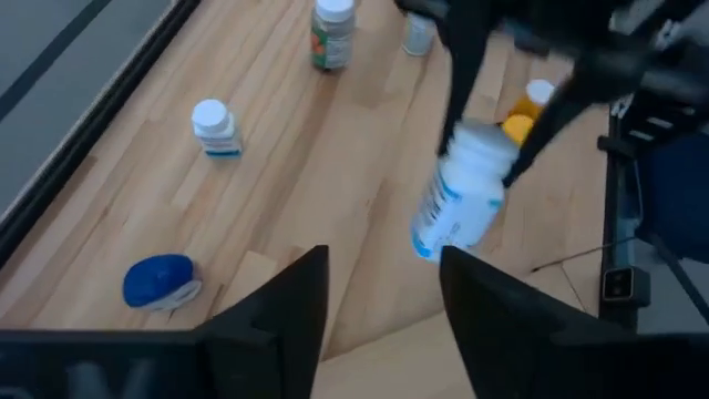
1. If the white bottle at [463, 195] and the small bottle at [326, 54] were towed in a line straight toward the camera, would the small bottle at [326, 54] be in front?
No.
2. Suppose someone pokes the white bottle at [463, 195] so it slides right in the picture; does it go away from the centre or toward the centre of the frame?
Away from the centre.
3. Suppose the robot is aiming for the white cap at [211, 112] but is positioned above the small bottle at [326, 54] by mistake. To fix this, should it move left or right?
Left.
4. Which way, left or right in the camera's view, would the small bottle at [326, 54] move if kicked on the side turned away from the white bottle at [463, 195]?
Right.
5. If a function returns true when its first argument is nearer the camera, does `check(the white cap at [211, 112], the white bottle at [463, 195])` return true?
No.
